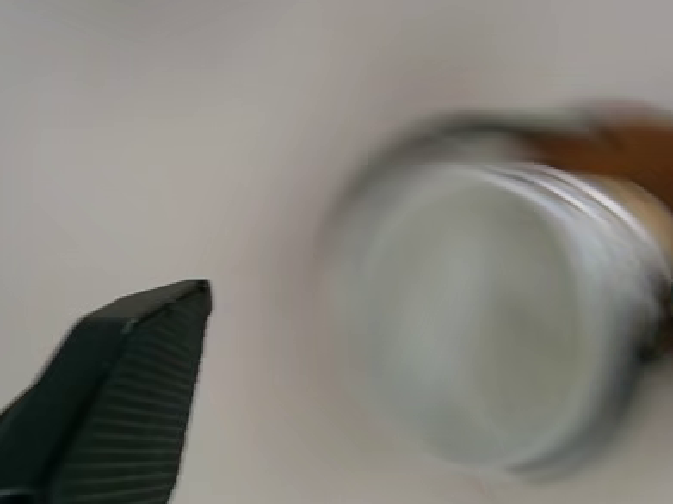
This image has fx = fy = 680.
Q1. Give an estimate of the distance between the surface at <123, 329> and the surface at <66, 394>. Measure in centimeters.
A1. 1.1

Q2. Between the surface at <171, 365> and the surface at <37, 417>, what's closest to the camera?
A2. surface at <37, 417>

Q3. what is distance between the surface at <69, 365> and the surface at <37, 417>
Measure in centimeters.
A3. 0.7

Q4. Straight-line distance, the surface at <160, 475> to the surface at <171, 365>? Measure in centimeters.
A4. 1.3

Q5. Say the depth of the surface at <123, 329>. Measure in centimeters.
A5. 7.4

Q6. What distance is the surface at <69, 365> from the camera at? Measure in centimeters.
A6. 6.9

